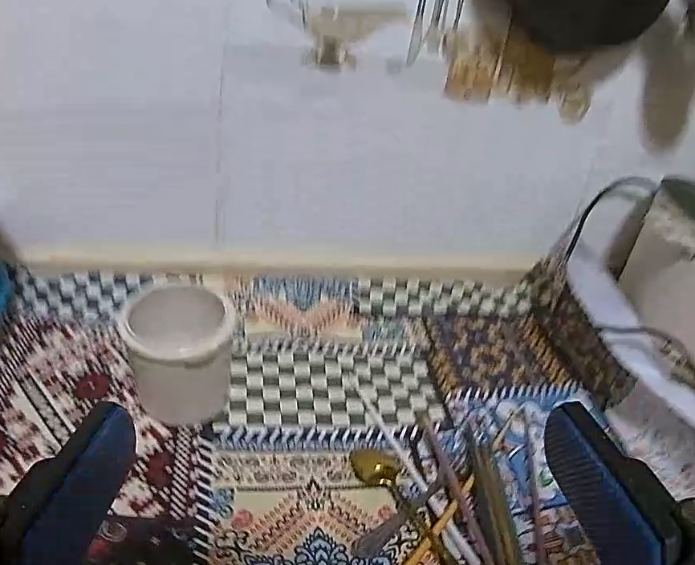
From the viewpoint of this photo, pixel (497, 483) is 0.372m away.
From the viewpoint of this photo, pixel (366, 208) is 0.530m away.
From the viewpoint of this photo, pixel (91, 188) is 0.451m away.
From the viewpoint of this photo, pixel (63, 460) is 0.083m away.
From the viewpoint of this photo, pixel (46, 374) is 0.396m away.
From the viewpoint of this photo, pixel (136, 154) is 0.443m away.
